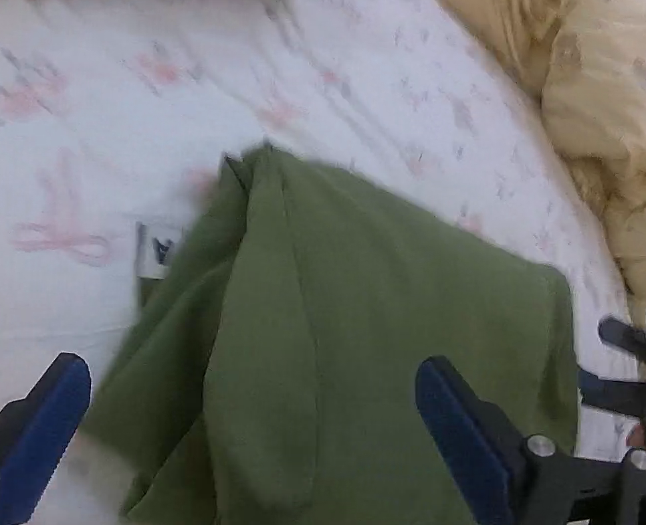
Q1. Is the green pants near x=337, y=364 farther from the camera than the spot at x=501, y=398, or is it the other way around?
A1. the spot at x=501, y=398

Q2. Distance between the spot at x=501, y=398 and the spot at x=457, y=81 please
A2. ~39.7 centimeters

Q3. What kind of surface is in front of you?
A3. It is a white sheet with a faded pink floral and ribbon pattern, likely on a bed.

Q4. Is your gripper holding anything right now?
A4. No, your gripper's jaws are open and don't appear to be holding anything.

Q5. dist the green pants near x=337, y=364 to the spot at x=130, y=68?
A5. ~21.4 centimeters

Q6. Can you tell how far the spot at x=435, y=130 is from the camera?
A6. ~38.8 centimeters

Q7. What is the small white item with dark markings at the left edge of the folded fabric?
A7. A clothing label or tag

